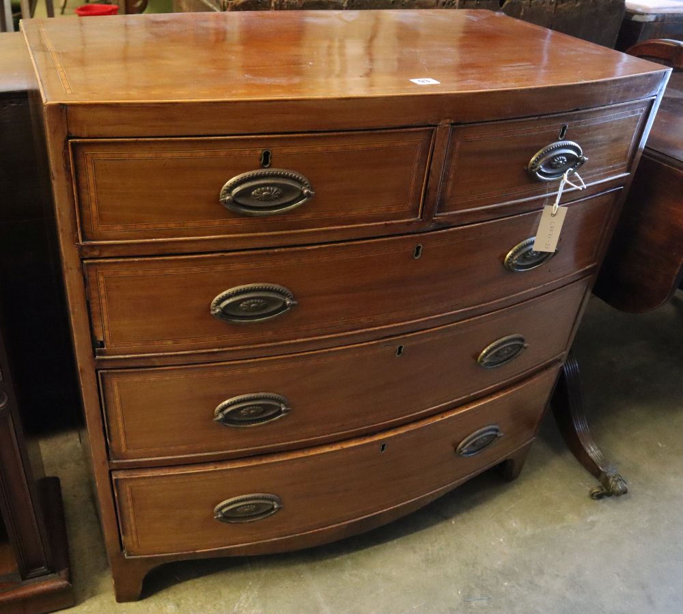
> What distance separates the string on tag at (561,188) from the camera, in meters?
It's roughly 1.694m from the lens.
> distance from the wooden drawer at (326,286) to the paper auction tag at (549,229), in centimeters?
~40.0cm
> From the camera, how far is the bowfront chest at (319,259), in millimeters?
The camera is 1556mm from the bowfront chest at (319,259).
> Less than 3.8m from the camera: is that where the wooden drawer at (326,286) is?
Yes
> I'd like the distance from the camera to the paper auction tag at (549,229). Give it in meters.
Around 1.725m.
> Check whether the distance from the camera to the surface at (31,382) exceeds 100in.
No
